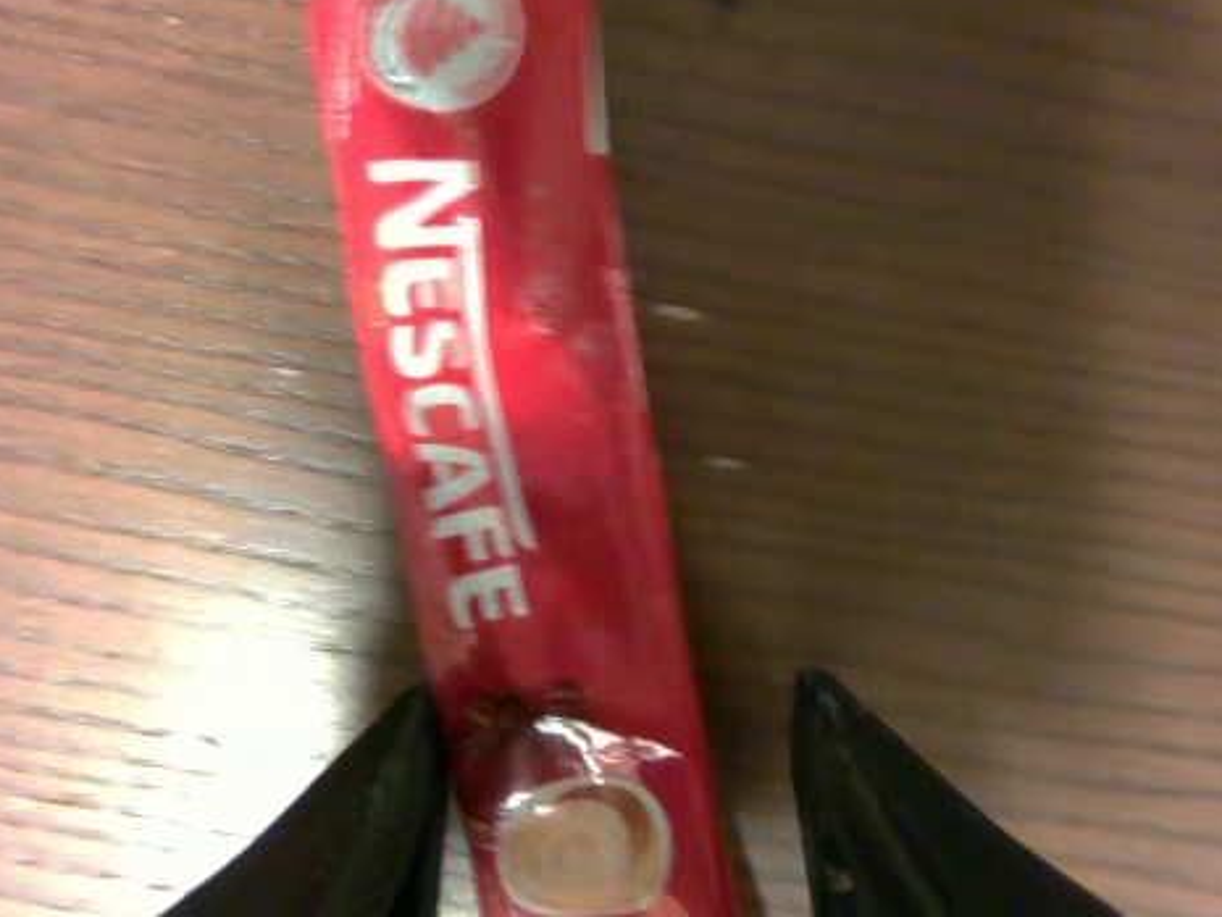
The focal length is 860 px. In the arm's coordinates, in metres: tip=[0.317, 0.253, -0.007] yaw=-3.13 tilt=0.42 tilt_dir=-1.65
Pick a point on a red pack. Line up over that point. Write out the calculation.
Red pack: at (461, 90)
Where the gripper would land: (595, 753)
Error right in the picture ≈ -0.013 m
Error up in the picture ≈ 0.066 m
Picture right, in the arm's axes = (cos(yaw), sin(yaw)) = (cos(-3.13), sin(-3.13)) = (-1.000, -0.012)
Picture up, in the arm's axes = (-sin(yaw), cos(yaw)) = (0.012, -1.000)
Move = error right · picture right + error up · picture up = -0.013 · (-1.000, -0.012) + 0.066 · (0.012, -1.000) = (0.014, -0.066) m
Target = tip + move = (0.317, 0.253) + (0.014, -0.066) = (0.331, 0.187) m
Length of the move = √(0.014² + (-0.066)²) = 0.067 m
Already lined up (within 0.02 m)? 0.067 ≥ 0.02, so no
